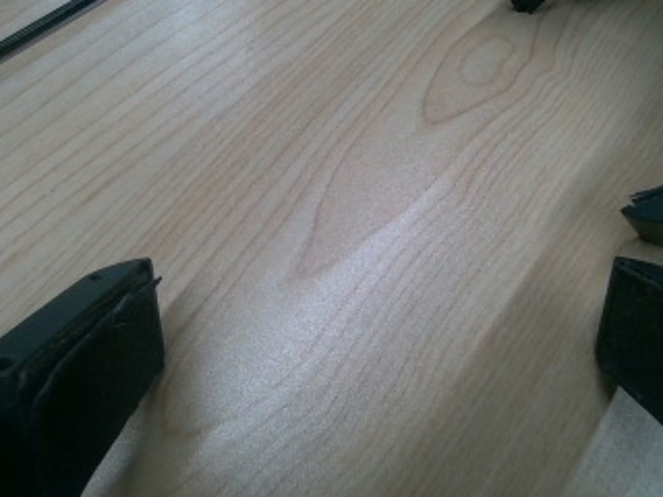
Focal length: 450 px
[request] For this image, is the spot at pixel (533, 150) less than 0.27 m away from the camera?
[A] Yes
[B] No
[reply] A
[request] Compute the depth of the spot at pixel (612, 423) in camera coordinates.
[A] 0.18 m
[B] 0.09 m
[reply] B
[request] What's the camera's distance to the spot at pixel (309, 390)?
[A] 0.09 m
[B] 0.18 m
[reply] A
